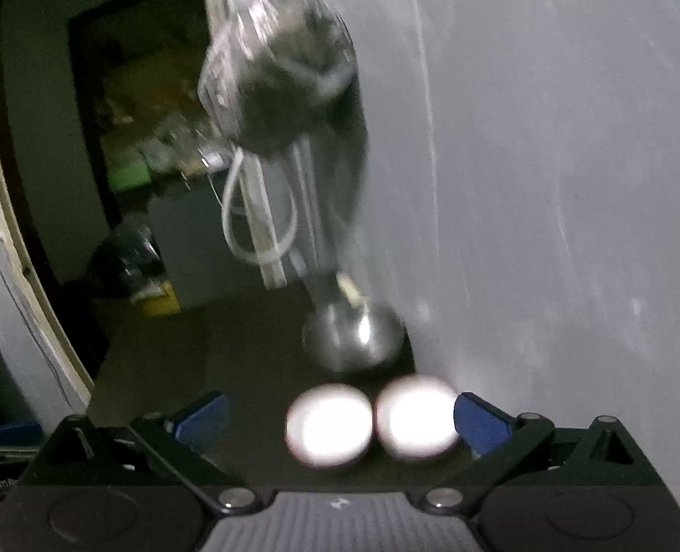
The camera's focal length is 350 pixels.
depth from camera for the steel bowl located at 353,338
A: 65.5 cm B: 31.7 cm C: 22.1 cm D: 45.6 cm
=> D
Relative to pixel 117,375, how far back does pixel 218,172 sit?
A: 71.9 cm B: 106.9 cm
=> A
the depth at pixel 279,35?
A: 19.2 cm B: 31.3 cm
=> B
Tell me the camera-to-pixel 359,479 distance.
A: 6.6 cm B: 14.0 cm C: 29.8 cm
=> C
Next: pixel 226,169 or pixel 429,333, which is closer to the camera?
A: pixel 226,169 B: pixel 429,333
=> B
